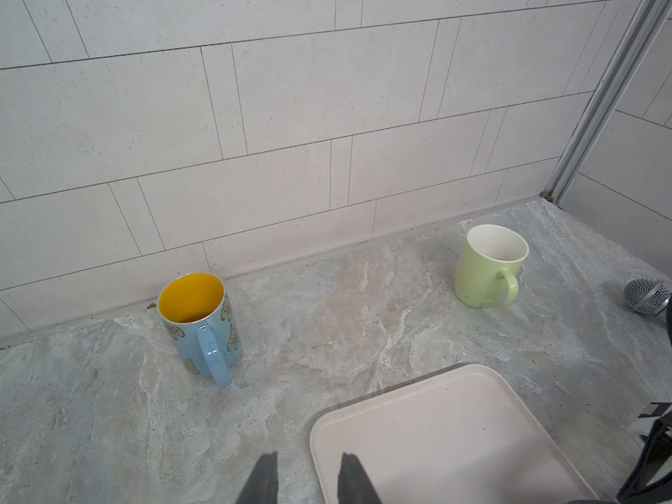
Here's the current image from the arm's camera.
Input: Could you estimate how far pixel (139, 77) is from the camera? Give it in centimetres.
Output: Approx. 38.2 centimetres
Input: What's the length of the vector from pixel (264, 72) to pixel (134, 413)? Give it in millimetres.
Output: Approx. 453 millimetres
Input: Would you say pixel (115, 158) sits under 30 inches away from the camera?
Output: Yep
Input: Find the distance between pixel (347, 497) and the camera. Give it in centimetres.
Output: Approx. 6.9 centimetres
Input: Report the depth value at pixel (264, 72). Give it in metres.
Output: Approx. 0.441 metres
